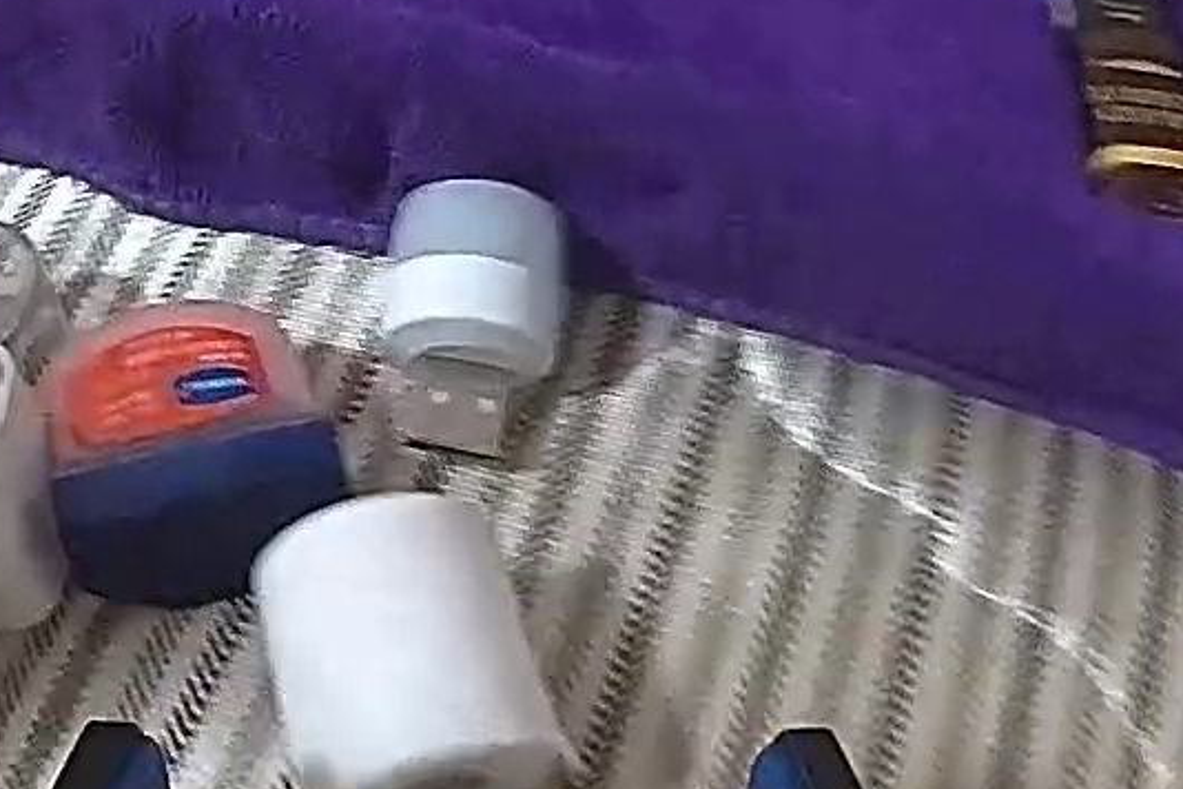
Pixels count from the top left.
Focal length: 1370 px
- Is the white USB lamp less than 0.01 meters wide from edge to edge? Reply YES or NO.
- NO
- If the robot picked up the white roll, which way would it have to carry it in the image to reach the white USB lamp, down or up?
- up
